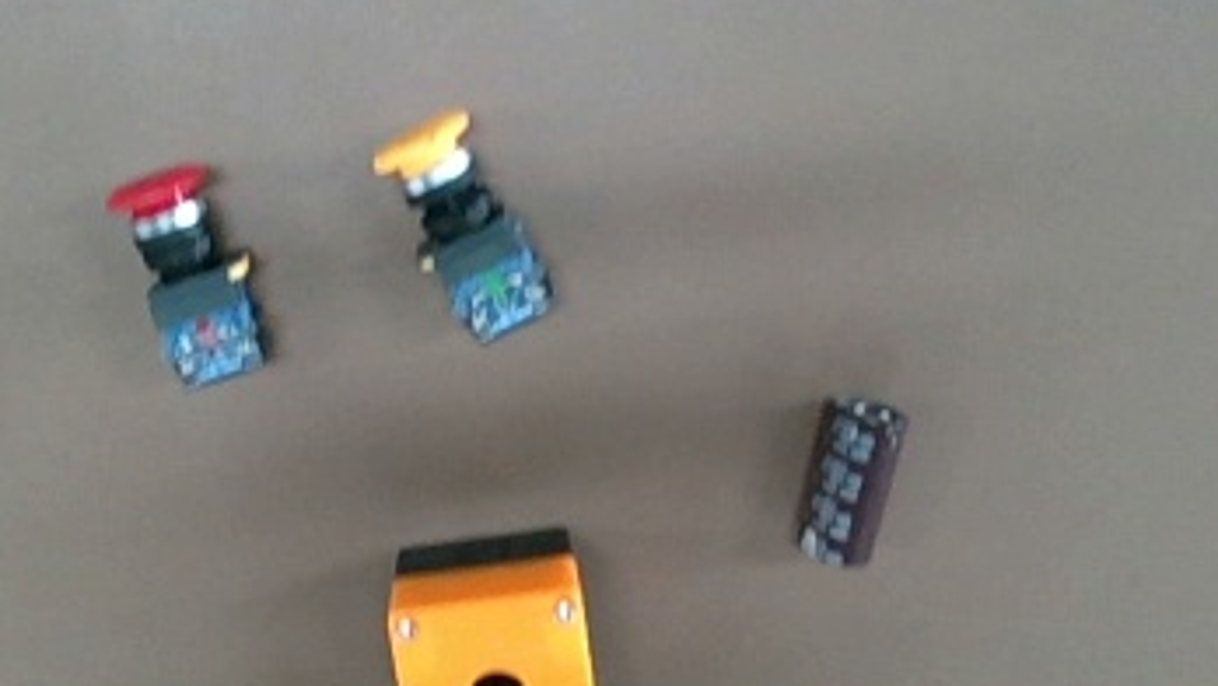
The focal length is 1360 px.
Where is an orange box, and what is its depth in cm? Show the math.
Pixel: (488, 614)
Endpoints: (398, 678), (589, 652)
Span in pixels = sqrt((589 - 398)**2 + (678 - 652)**2) = 193 px
True span ~ 7.1 cm
Distance from the camera = focal length * true span / span in pixels = 1360 * 7.1 / 193 = 50.0 cm
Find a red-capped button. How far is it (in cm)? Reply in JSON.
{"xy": [169, 187], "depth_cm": 48.8}
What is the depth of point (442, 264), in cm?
49.9
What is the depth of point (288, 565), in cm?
55.8
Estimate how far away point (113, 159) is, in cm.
51.4
